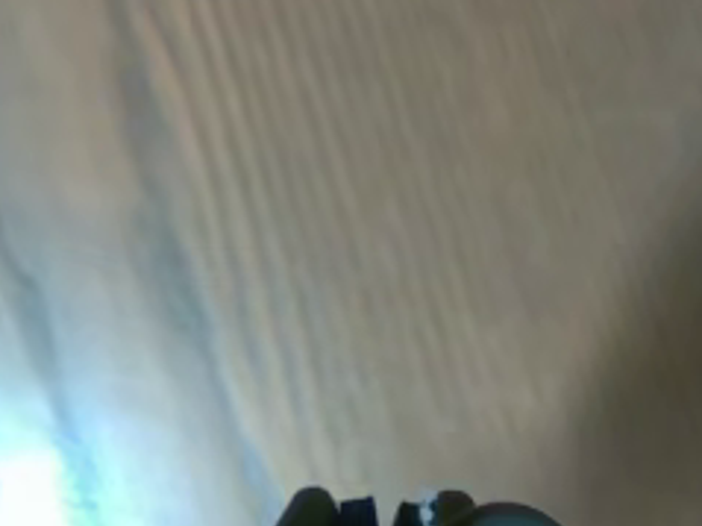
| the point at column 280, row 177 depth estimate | 11.1 inches |
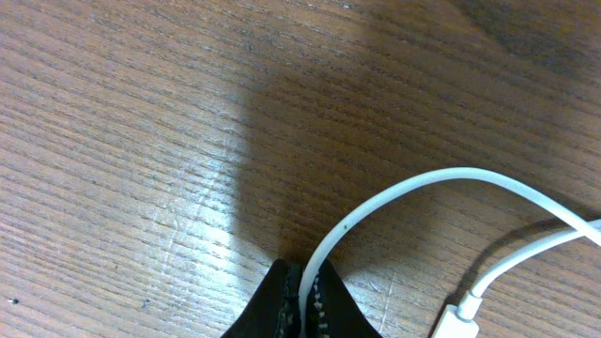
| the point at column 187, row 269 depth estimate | 4.0 inches |
